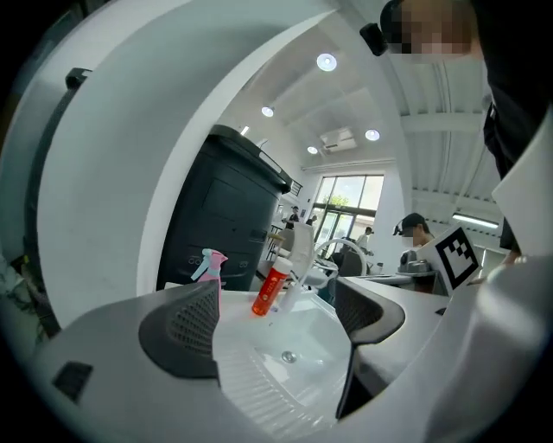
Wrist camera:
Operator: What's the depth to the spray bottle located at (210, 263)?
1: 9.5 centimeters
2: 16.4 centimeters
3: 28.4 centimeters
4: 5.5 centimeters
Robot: 3
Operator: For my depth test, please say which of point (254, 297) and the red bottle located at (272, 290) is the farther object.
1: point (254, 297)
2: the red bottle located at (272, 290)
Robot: 1
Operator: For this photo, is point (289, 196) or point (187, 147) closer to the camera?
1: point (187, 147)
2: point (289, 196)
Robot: 1
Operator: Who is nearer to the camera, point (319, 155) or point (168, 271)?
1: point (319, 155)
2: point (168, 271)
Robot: 2
